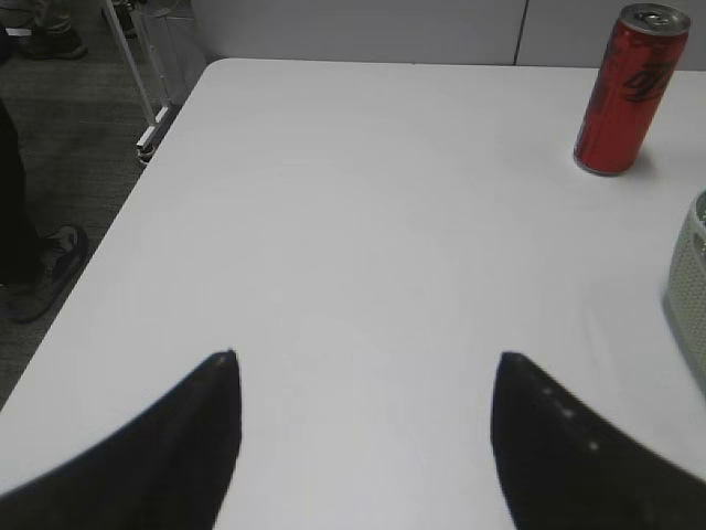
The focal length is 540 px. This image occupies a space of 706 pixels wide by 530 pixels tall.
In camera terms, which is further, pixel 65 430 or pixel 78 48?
pixel 78 48

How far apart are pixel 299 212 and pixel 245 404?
197 millimetres

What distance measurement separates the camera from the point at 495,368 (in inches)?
15.50

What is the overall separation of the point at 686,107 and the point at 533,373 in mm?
628

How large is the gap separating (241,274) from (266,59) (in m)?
0.376

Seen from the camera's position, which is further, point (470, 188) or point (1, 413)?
point (470, 188)

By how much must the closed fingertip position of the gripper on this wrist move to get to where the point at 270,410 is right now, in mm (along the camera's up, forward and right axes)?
(-79, 257, -62)

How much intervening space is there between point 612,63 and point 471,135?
152 mm

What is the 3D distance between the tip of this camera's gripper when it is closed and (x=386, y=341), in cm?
29.5

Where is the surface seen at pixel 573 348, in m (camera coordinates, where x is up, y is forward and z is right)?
(-0.073, 0.403, 0.160)

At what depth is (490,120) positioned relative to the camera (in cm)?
60.4

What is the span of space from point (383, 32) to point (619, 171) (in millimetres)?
330

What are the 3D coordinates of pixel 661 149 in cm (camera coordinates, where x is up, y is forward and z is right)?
(10.2, 55.7, 31.1)

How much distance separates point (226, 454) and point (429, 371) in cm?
30.0

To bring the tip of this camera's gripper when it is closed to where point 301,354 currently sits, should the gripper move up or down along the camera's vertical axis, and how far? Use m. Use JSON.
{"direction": "down", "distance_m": 0.046}

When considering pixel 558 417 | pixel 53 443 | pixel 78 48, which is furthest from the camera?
pixel 78 48

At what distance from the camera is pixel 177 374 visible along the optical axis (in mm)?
398

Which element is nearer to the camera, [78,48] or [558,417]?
[558,417]

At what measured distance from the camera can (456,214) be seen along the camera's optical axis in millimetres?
503

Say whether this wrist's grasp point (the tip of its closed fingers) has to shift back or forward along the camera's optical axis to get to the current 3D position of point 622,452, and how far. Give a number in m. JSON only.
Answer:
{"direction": "back", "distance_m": 0.041}

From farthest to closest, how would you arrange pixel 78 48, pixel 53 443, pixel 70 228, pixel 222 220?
1. pixel 78 48
2. pixel 70 228
3. pixel 222 220
4. pixel 53 443

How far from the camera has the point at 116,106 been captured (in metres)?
1.961

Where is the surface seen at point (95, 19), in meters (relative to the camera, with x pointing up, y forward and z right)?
(1.038, 2.461, -1.175)

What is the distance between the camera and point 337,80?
2.212 ft

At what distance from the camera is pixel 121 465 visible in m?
0.075

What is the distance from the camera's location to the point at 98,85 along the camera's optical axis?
2.069m

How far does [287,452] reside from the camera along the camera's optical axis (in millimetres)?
356
